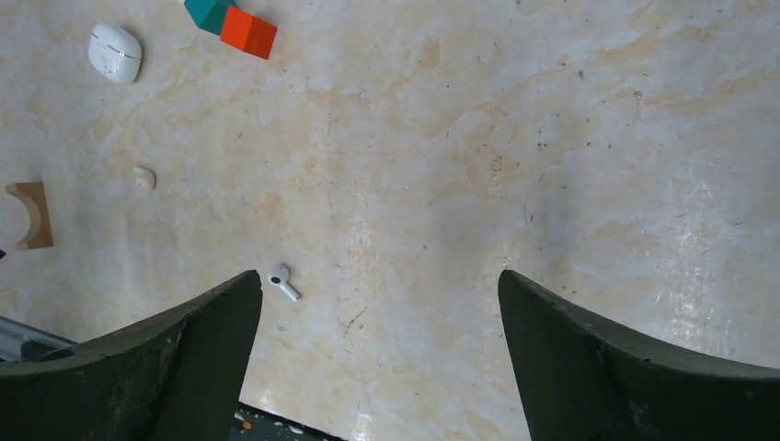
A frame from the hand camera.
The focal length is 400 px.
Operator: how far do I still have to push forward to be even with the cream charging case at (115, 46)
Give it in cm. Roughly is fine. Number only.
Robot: 26
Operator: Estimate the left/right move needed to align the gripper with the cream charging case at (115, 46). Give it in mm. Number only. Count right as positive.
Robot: -233
